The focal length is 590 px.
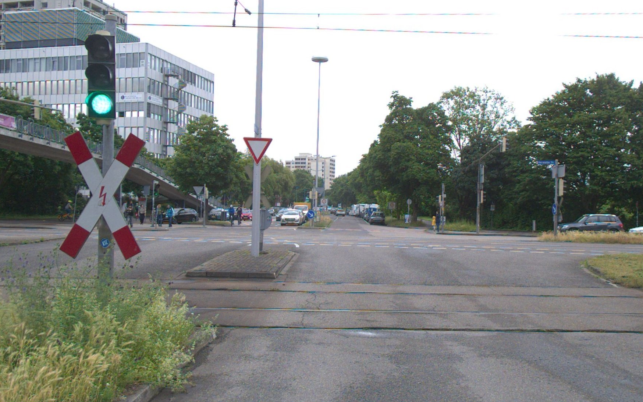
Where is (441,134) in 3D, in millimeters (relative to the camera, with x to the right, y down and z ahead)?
(13274, -7075, 65569)

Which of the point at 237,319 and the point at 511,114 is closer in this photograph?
the point at 237,319

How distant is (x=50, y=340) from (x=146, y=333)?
816 millimetres

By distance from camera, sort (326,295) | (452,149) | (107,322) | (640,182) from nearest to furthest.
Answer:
1. (107,322)
2. (326,295)
3. (640,182)
4. (452,149)

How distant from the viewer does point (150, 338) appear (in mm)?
5440

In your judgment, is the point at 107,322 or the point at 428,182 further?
the point at 428,182

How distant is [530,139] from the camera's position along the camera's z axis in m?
55.3

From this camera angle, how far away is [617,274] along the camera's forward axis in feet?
46.3

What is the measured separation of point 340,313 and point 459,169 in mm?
54504

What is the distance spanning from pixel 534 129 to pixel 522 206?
9311 millimetres

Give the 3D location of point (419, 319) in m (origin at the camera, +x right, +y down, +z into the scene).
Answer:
(1.44, 1.65, 8.65)

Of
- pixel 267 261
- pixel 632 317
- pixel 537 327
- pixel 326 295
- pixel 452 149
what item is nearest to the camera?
pixel 537 327

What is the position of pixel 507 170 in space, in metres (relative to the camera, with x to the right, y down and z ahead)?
(18.28, -2.87, 58.01)

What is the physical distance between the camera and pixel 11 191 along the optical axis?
59563 mm

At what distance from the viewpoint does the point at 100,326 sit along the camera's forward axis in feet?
17.4

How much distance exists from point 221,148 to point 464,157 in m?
26.1

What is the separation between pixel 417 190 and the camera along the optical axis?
6485 centimetres

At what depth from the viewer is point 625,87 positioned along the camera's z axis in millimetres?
52413

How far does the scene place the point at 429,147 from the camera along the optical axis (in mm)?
65459

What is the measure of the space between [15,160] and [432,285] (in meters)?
46.6

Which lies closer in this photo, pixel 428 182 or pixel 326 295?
pixel 326 295

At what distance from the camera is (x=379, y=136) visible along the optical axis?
68274mm

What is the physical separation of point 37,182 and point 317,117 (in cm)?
2816
